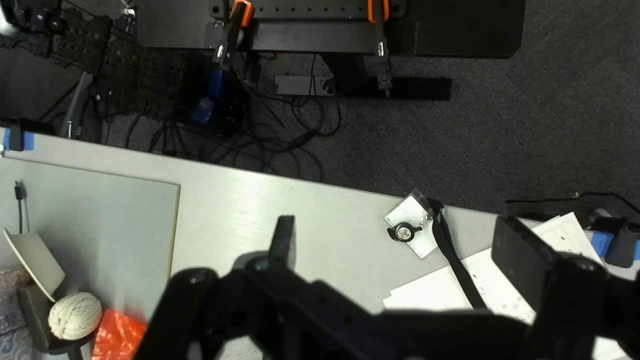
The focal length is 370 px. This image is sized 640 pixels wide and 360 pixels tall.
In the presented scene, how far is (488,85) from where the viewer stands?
122.6cm

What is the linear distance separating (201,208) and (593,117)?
3.964ft

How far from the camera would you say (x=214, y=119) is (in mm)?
1315

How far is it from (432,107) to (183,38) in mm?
901

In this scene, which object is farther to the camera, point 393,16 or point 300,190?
point 300,190

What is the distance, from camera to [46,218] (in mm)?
722

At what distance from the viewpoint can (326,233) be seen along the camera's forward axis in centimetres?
59.9

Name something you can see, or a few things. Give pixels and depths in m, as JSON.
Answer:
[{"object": "pale ball", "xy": [75, 315], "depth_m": 0.639}, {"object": "shallow dish", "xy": [37, 259], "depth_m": 0.636}, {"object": "badge", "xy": [411, 213], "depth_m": 0.564}]

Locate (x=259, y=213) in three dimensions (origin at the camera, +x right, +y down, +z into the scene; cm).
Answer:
(-10.5, 5.6, 62.3)

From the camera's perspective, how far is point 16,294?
27.05 inches

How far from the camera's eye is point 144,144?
1591 mm

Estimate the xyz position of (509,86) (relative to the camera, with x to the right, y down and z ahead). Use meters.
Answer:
(0.621, -0.309, 1.210)

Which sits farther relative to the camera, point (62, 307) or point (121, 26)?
point (121, 26)

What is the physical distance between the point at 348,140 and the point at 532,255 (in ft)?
4.046

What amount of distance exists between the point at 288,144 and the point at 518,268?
1.300m

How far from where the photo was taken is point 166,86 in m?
1.039

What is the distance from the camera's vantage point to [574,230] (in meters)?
0.525

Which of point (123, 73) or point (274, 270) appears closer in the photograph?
point (274, 270)
